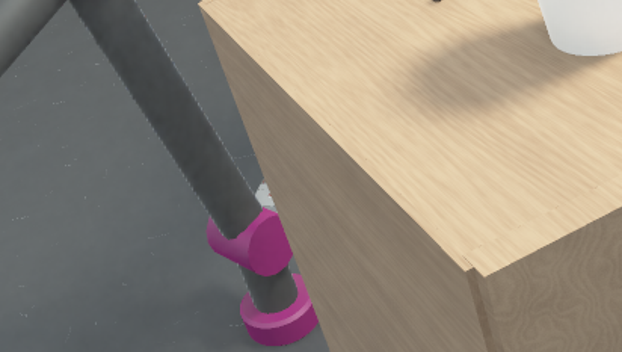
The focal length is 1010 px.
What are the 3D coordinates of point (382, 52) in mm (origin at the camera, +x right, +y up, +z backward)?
(37, 65, -526)

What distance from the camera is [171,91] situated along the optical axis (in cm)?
94.9

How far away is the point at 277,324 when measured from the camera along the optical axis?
3.658 ft

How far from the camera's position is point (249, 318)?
1.133m

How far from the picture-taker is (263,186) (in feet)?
4.487

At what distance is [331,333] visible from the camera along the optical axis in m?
0.774

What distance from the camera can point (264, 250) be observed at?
42.04 inches

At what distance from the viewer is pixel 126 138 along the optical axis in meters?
1.642

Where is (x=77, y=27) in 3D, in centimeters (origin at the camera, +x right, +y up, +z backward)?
(-50.2, 31.7, -211.8)

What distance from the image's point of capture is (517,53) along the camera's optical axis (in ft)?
1.593

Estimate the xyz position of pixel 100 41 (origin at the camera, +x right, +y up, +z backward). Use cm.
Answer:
(-19.3, 12.3, -90.6)

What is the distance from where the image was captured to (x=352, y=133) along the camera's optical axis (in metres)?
0.469
